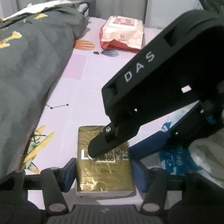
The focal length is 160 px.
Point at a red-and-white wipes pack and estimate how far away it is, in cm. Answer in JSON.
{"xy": [122, 32], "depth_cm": 34.9}
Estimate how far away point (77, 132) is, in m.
0.208
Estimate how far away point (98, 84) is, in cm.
27.3
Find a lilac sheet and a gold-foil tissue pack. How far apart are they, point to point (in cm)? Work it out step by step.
Lilac sheet: pixel (77, 70), depth ≈ 29.6 cm
Gold-foil tissue pack: pixel (105, 170), depth ≈ 13.3 cm
Difference in the image plane ≈ 15.2 cm
Depth difference = 29.6 - 13.3 = 16.3 cm
Distance = sqrt(difference in the image plane^2 + depth difference^2) = sqrt(15.2^2 + 16.3^2) = 22.3 cm
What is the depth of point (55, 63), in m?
0.269
